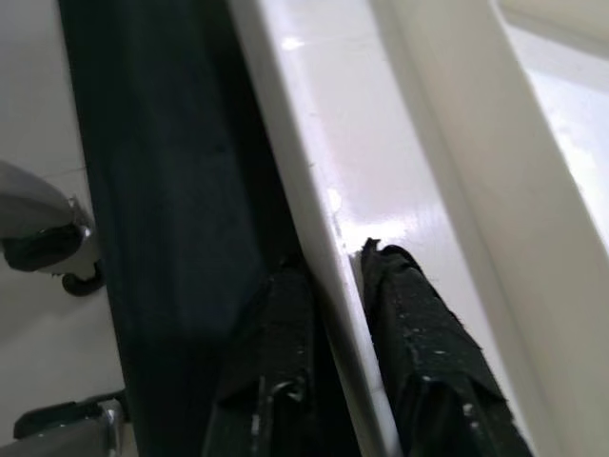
[request] how far is it pixel (135, 90) to pixel (200, 196)
Report lengths in millimeters. Roughly is fine.
[reply] My estimate is 52 mm.
[request] which of pixel (340, 300) and pixel (376, 89) does the camera see from farther away
[reply] Farther: pixel (376, 89)
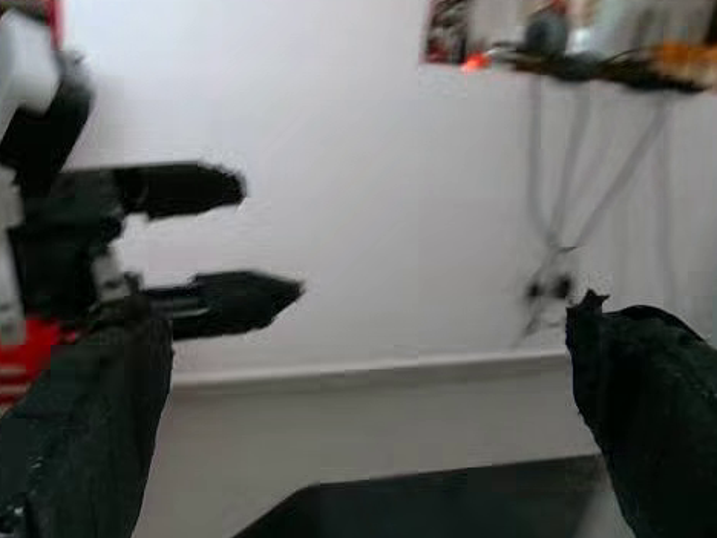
[request] how far is it pixel (36, 388) to pixel (77, 264)
Report lengths in millimeters. Roughly is fine.
[reply] My estimate is 179 mm.
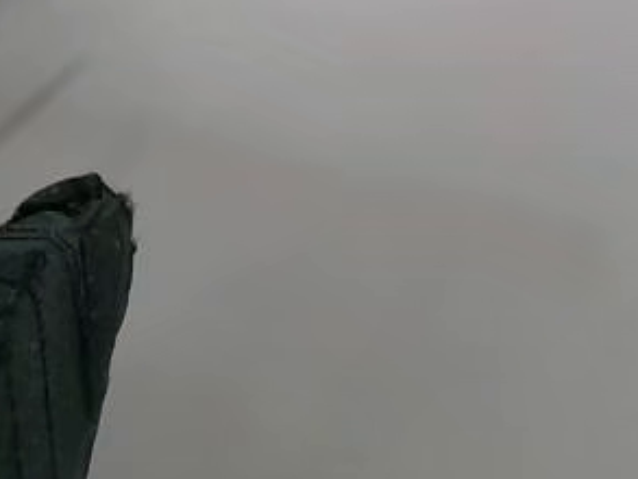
[request] how far is it pixel (31, 240) to pixel (105, 218)
Report lengths in millimeters. Roughly is fine.
[reply] My estimate is 14 mm.
